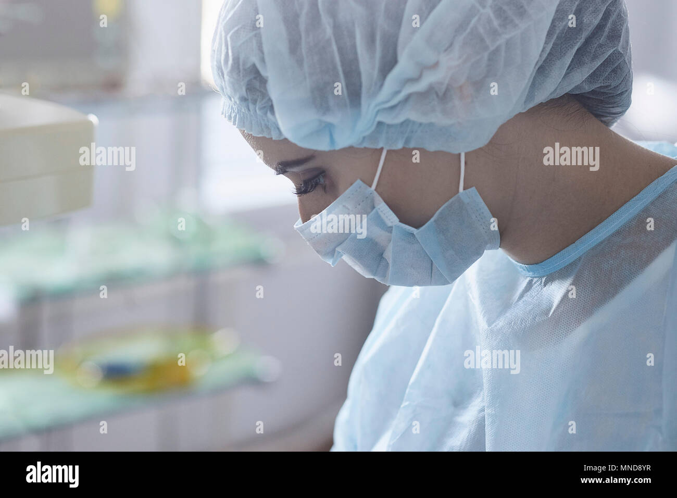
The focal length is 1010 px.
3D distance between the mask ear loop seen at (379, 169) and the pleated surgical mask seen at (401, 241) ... 5 centimetres
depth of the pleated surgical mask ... 63 centimetres
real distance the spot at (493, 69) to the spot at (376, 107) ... 7 centimetres
